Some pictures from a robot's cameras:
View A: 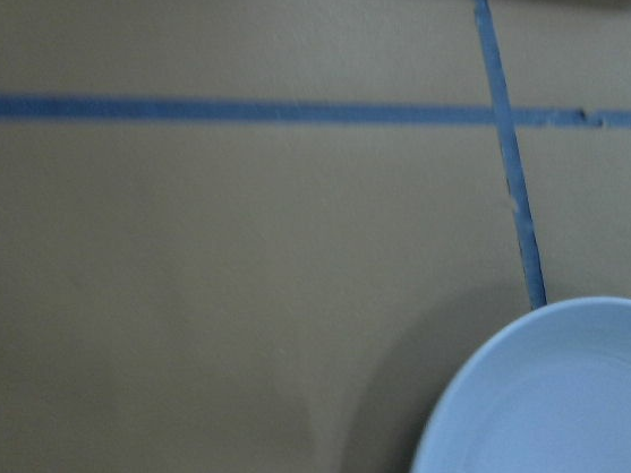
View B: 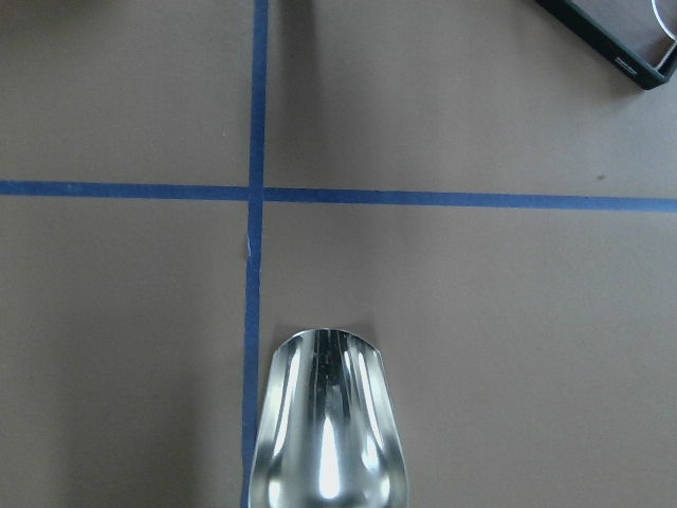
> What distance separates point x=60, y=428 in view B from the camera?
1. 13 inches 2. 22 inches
1. 13 inches
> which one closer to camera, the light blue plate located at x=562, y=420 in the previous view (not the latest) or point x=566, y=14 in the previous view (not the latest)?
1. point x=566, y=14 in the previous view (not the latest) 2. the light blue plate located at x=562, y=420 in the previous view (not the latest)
2. the light blue plate located at x=562, y=420 in the previous view (not the latest)
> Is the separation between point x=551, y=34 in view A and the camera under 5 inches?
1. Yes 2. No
2. No
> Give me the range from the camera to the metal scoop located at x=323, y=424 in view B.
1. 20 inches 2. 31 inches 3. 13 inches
3. 13 inches
